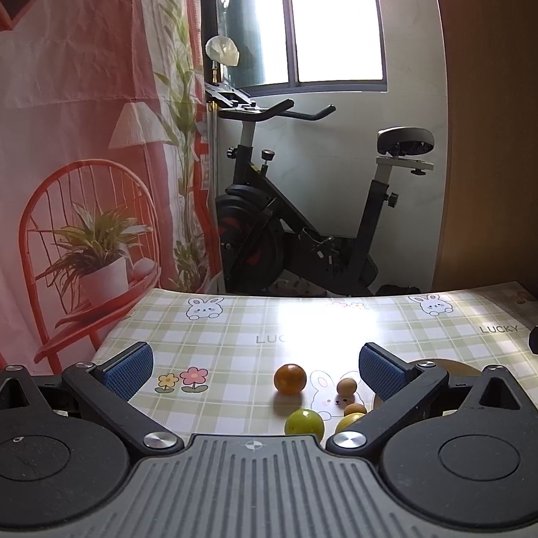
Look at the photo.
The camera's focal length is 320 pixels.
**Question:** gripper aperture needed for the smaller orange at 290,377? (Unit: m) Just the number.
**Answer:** 0.042

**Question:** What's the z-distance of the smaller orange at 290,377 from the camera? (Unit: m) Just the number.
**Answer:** 0.395

